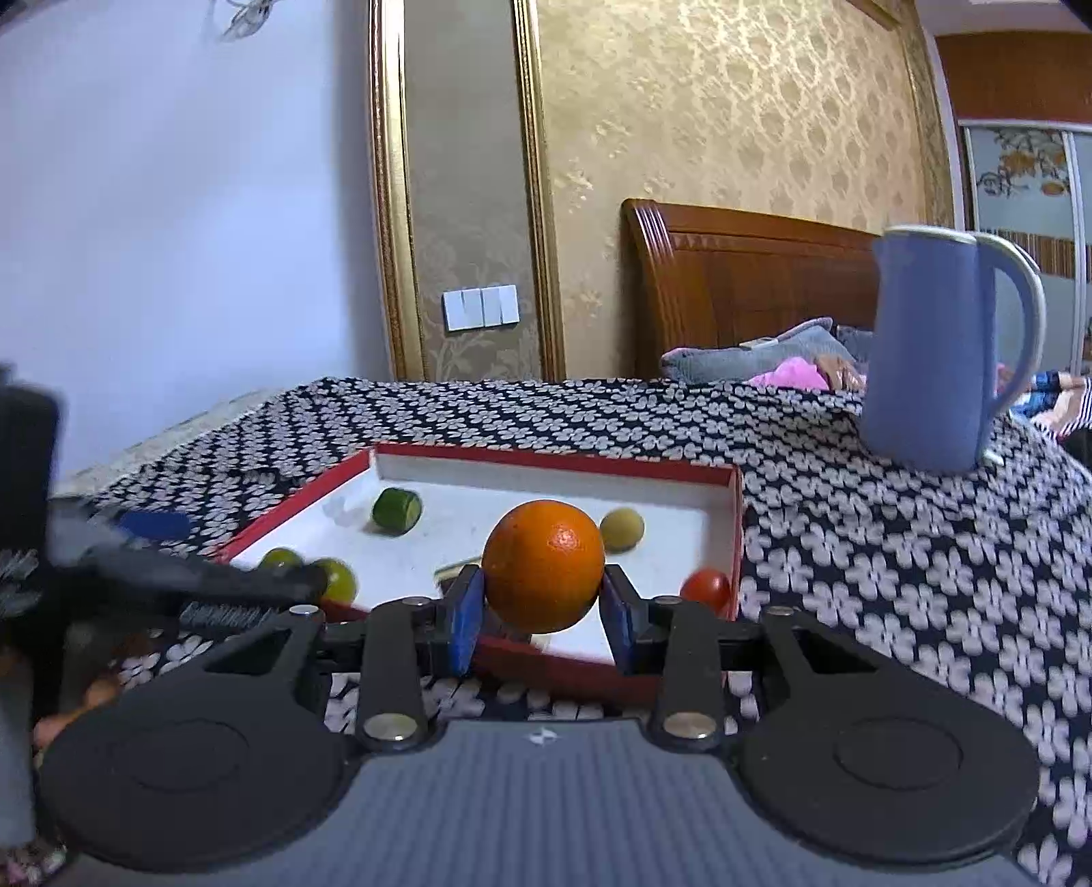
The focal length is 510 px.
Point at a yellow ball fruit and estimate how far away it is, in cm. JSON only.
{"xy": [622, 529], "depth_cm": 31.3}
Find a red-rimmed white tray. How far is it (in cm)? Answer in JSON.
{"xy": [736, 533], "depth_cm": 27.7}
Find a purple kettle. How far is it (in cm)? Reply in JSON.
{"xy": [946, 349], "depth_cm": 35.1}
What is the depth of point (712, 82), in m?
1.23
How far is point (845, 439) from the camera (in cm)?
46.8
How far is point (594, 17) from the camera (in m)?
1.03
